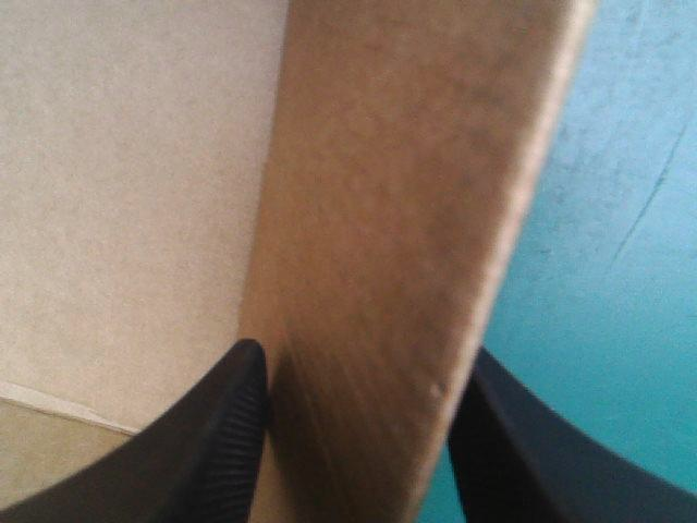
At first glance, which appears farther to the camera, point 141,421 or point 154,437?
point 141,421

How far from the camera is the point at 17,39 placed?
158mm

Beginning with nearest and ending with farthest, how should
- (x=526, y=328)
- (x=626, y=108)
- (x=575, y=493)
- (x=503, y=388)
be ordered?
(x=575, y=493)
(x=503, y=388)
(x=626, y=108)
(x=526, y=328)

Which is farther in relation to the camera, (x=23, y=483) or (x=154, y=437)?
(x=23, y=483)

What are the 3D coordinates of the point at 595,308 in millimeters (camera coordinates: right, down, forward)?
(76, 22, 167)

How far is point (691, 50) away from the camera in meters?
0.14

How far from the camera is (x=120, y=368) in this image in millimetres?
191

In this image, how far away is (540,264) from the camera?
16.5 centimetres

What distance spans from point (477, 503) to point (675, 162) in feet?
0.36

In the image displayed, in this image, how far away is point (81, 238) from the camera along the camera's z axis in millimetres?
175

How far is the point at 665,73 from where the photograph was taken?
145mm

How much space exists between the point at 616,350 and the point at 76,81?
184mm

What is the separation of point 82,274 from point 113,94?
0.06m

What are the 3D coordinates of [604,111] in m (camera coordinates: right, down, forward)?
(0.071, -0.034, 0.150)

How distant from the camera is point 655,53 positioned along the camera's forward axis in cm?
14.4

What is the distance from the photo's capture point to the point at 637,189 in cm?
15.5

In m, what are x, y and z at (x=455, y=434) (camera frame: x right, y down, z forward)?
(0.022, 0.041, 0.111)

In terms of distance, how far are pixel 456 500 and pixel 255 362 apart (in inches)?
4.89

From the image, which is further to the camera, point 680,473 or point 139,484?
point 680,473

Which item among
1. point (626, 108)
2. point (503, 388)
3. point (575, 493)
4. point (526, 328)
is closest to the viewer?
point (575, 493)

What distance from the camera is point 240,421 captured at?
0.10m

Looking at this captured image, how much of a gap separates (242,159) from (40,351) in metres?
0.10
